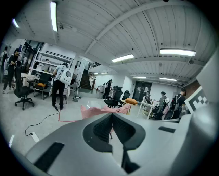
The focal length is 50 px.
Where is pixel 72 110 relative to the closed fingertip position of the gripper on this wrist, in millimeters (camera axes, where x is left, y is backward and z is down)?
(1294, -1343, 699)

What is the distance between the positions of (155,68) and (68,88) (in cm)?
460.3

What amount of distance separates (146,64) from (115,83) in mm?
2936

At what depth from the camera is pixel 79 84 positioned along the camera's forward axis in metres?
4.622

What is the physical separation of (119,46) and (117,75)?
3.044 m

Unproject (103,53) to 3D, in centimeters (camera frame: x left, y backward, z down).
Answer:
(41.0, -268.7, -201.8)

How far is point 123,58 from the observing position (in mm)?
2119

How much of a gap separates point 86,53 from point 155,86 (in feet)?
21.022

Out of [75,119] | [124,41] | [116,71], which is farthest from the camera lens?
[116,71]

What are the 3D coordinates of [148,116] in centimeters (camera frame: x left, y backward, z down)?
(-167.8, -181.0, 123.0)

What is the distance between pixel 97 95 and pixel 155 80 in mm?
5423

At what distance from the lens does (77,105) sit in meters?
1.891

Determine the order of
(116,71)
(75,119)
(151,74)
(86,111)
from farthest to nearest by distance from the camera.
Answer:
(116,71) → (151,74) → (75,119) → (86,111)

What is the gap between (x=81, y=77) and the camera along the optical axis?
4.656 metres

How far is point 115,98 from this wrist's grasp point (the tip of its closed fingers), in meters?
2.306

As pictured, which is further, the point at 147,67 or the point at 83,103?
the point at 147,67

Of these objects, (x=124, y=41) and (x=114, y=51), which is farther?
(x=114, y=51)

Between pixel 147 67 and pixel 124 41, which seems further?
pixel 147 67

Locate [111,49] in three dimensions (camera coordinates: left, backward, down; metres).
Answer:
(-0.058, -2.191, -1.891)

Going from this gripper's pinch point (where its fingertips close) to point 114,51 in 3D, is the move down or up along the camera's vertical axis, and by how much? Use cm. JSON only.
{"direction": "up", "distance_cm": 190.9}

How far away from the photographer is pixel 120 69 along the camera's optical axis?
4476 mm

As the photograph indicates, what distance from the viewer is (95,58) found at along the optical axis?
3.219 m

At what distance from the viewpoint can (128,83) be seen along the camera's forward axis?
4778mm

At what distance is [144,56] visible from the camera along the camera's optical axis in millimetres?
2008

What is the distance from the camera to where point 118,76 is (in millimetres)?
4759

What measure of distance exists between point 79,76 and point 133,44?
201.75 inches

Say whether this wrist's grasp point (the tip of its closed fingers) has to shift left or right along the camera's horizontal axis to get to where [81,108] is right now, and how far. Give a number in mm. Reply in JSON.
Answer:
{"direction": "left", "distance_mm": 495}
